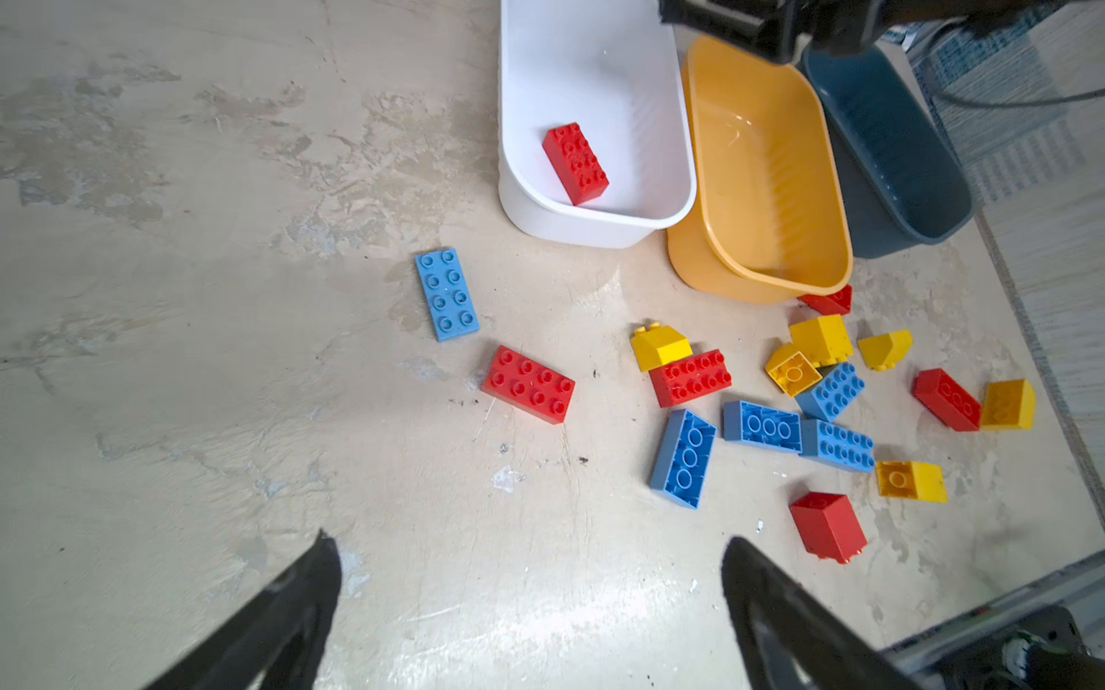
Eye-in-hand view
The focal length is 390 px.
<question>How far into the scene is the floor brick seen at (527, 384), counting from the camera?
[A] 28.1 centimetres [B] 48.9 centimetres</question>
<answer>A</answer>
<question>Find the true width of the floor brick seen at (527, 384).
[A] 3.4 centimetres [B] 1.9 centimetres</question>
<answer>A</answer>
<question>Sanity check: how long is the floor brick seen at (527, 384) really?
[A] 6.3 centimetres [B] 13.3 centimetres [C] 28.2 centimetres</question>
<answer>A</answer>
